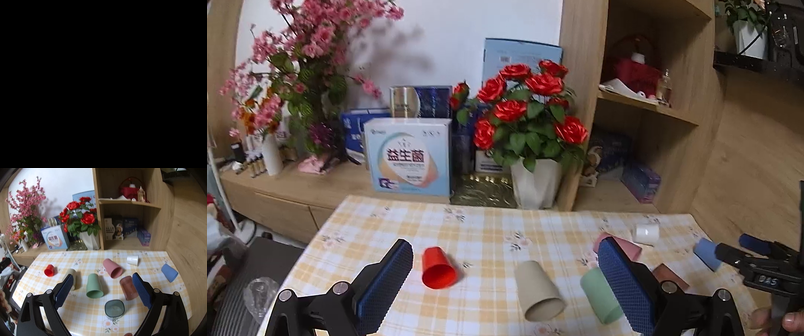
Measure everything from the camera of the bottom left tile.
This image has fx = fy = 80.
1. depth from camera for the checked tablecloth at (83, 316)
Answer in cm.
Around 24.8 centimeters
2. depth from camera for pixel (91, 250)
Answer in cm.
Around 62.1 centimeters
3. depth from camera for pixel (140, 300)
Answer in cm.
Around 27.8 centimeters
4. depth from camera for pixel (161, 208)
Answer in cm.
Around 35.4 centimeters
5. depth from camera for pixel (70, 224)
Answer in cm.
Around 44.1 centimeters
6. depth from camera for pixel (84, 290)
Answer in cm.
Around 35.4 centimeters
